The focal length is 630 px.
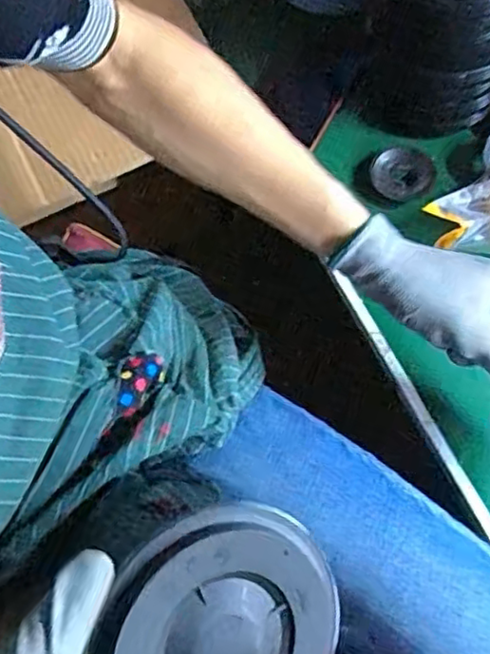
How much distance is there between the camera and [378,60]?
23.99 inches

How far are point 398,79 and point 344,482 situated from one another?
1.262ft

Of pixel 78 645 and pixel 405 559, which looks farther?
pixel 405 559

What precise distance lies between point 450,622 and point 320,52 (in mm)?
547

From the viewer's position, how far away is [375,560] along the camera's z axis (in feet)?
1.313

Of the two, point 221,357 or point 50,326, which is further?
point 221,357

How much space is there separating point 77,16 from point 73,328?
192mm

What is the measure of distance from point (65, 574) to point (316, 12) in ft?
1.943

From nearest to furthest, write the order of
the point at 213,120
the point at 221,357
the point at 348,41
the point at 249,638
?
1. the point at 249,638
2. the point at 213,120
3. the point at 221,357
4. the point at 348,41

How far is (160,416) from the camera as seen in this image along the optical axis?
0.428 m

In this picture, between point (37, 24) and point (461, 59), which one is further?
point (461, 59)

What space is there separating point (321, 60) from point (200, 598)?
0.551 m

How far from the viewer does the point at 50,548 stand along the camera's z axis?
0.411m

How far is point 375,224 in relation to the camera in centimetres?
40.5

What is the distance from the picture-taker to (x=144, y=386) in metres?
0.434

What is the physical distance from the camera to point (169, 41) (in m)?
0.373

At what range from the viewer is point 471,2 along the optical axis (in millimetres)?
469

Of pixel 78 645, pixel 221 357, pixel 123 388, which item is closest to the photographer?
pixel 78 645

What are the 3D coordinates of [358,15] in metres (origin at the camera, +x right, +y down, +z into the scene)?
(0.116, -0.320, 0.616)

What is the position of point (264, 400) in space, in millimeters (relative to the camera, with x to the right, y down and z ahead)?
(15, 53, 481)

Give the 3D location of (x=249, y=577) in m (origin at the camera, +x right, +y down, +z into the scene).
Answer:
(0.003, 0.121, 0.327)

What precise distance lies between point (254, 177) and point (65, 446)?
0.205 metres

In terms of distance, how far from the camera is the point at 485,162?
1.919ft
